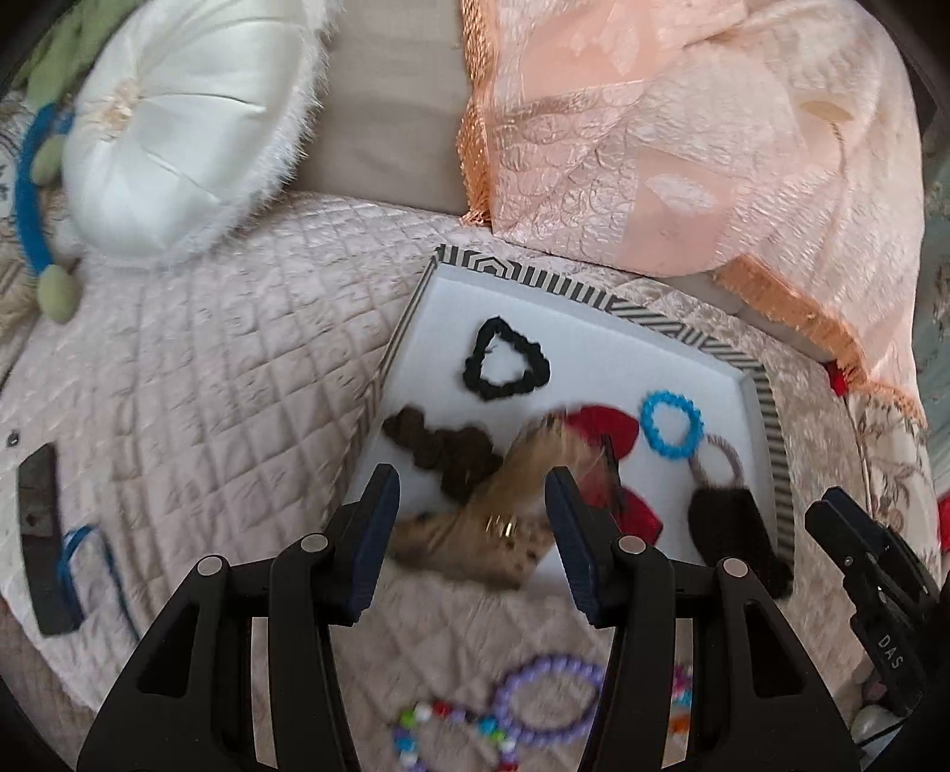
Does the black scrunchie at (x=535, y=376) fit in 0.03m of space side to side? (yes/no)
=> No.
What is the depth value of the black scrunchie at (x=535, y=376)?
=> The black scrunchie at (x=535, y=376) sits about 0.255m away.
